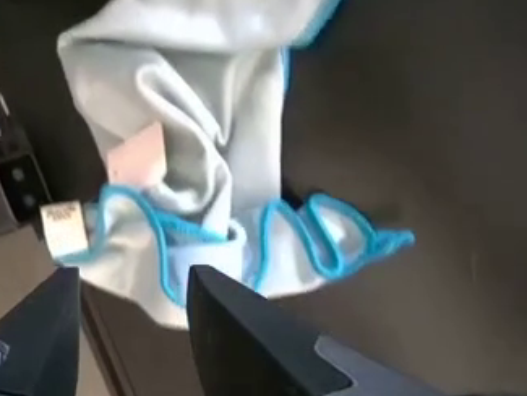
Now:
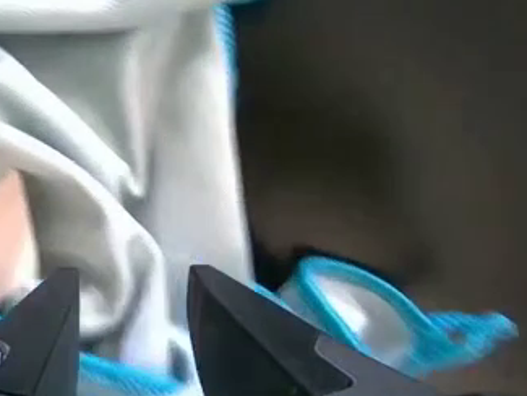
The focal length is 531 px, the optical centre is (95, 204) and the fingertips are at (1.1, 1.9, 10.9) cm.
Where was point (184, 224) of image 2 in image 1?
[246, 163]
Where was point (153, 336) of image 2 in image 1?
[221, 219]
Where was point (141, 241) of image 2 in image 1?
[222, 168]
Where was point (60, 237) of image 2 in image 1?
[178, 161]
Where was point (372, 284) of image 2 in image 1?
[352, 215]
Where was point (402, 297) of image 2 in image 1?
[366, 223]
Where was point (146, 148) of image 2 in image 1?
[231, 119]
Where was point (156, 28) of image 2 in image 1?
[247, 55]
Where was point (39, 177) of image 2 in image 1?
[173, 129]
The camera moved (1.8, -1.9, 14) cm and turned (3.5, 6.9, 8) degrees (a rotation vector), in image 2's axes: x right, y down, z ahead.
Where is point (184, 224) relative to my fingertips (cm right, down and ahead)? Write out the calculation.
In image 1: (246, 163)
Lens distortion: small
Without the rotation = (246, 163) rotated by (-3.5, -6.9, -8) degrees = (174, 180)
Shift in y = 180 − 224 = -44 px
Pixels from centre = 180 − 204 = -24 px
Depth = (focal length × move down − pixels from centre × move ahead) ÷ shift = (531 × (-1.9) − (-24) × 14) ÷ (-44) = (-1008.9 − (-336)) ÷ (-44) = -672.9 ÷ (-44) = 15.3 cm
Right of the camera = (x − centre x) × depth ÷ focal length = (184 − 95) × 15.3 ÷ 531 = 2.6 cm
Down from the camera = (y − centre y) × depth ÷ focal length = (224 − 204) × 15.3 ÷ 531 = 0.6 cm
Offset = (right, down, depth) − fingertips = (2.6, 0.6, 15.3) − (1.1, 1.9, 10.9) = (1.5, -1.3, 4.4) cm
Would the fingertips close on that exact spot? no
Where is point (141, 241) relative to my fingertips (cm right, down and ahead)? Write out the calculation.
In image 1: (222, 168)
Lens distortion: small
Without the rotation = (222, 168) rotated by (-3.5, -6.9, -8) degrees = (152, 188)
Shift in y = 188 − 241 = -53 px
Pixels from centre = 188 − 204 = -16 px
Depth = (focal length × move down − pixels from centre × move ahead) ÷ shift = (531 × (-1.9) − (-16) × 14) ÷ (-53) = (-1008.9 − (-224)) ÷ (-53) = -784.9 ÷ (-53) = 14.8 cm
Right of the camera = (x − centre x) × depth ÷ focal length = (141 − 95) × 14.8 ÷ 531 = 1.3 cm
Down from the camera = (y − centre y) × depth ÷ focal length = (241 − 204) × 14.8 ÷ 531 = 1.0 cm
Offset = (right, down, depth) − fingertips = (1.3, 1.0, 14.8) − (1.1, 1.9, 10.9) = (0.2, -0.9, 3.9) cm
Would the fingertips close on that exact spot? no
